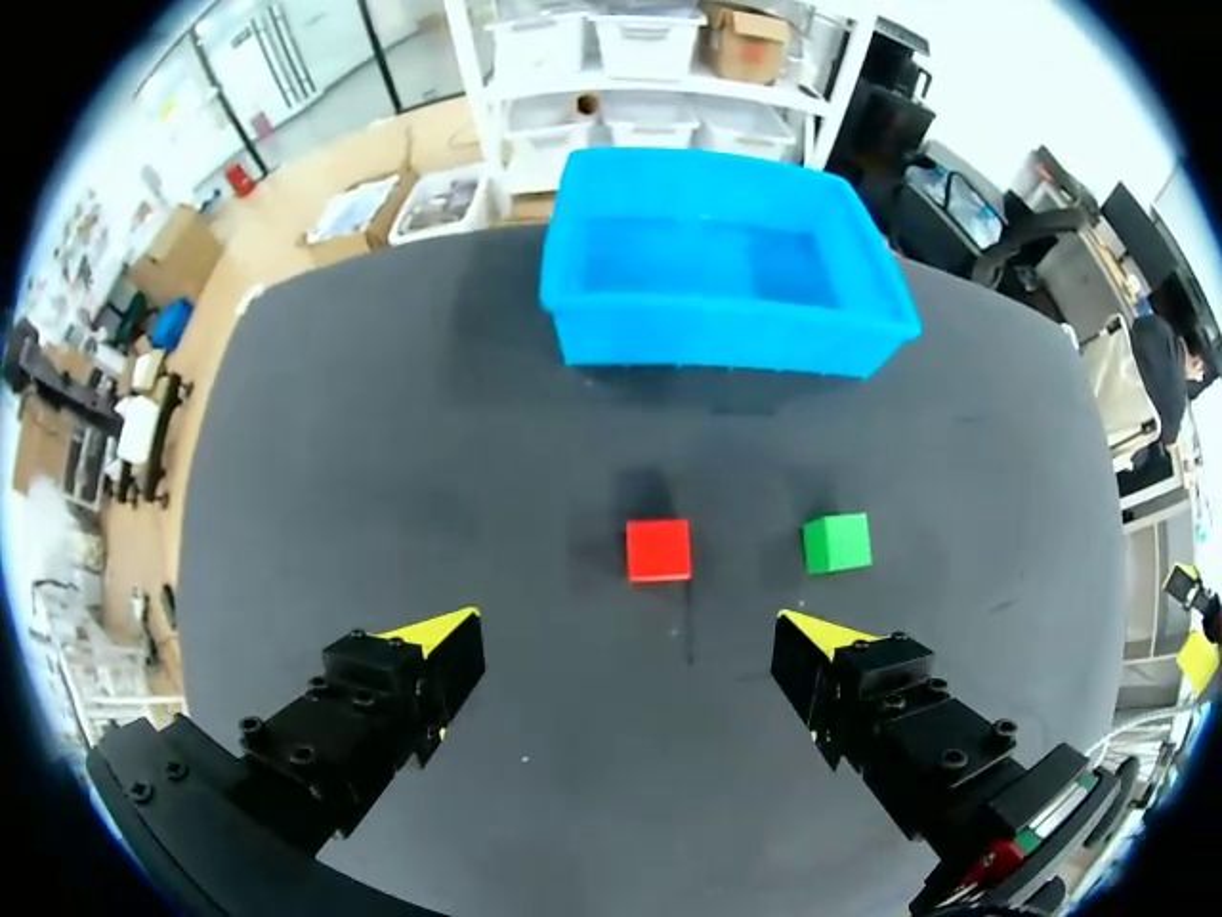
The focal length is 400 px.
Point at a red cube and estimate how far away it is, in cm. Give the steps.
Pixel: (659, 543)
Edge pixels: (627, 551), (690, 551)
Apparent size = 690 − 627 = 63 px
Real size ≈ 3.1 cm
Distance = focal length × real size ÷ apparent size = 400 × 3.1 ÷ 63 = 19.7 cm
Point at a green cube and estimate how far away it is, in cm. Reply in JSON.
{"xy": [833, 539], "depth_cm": 19.7}
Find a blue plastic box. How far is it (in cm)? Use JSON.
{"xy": [684, 256], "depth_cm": 28.2}
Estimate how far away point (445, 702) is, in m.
0.079
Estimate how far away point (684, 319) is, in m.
0.207
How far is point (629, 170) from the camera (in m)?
0.248
